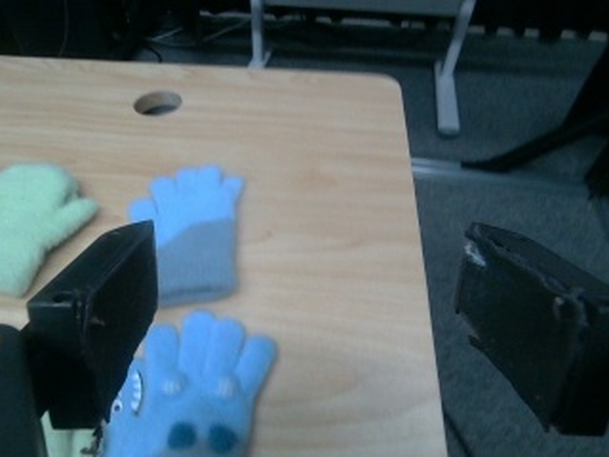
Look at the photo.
Determine whether the point at x=263, y=84 is located at a distance greater than 80cm from the camera.
Options: Yes | No
No

what depth is the point at x=294, y=92 at
Options: 43.7cm | 24.7cm
43.7cm

The point at x=206, y=334 is how far from the camera?
Options: 23.6cm | 35.4cm
23.6cm

i need the depth for the point at x=295, y=303
Options: 26.2cm | 37.5cm
26.2cm

